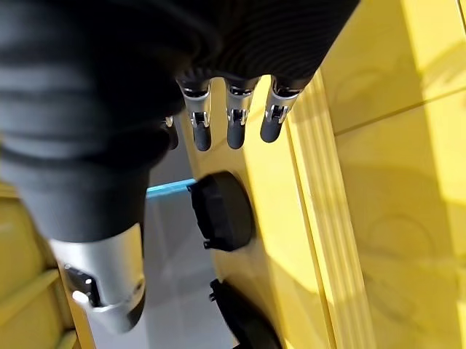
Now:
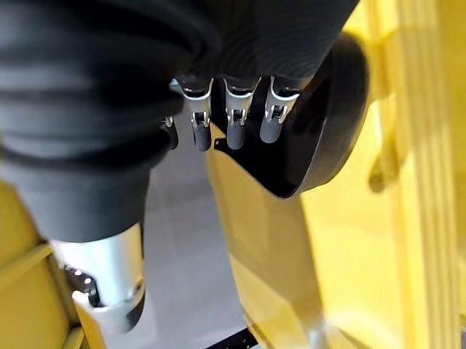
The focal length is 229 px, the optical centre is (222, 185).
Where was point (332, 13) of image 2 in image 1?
on the gripper
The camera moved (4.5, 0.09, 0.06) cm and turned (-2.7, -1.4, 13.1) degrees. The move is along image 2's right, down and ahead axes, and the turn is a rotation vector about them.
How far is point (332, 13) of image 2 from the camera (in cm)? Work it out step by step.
Same point in image 1: it moves with the camera, so can't triangulate
Estimated depth ≈ 6.1 cm
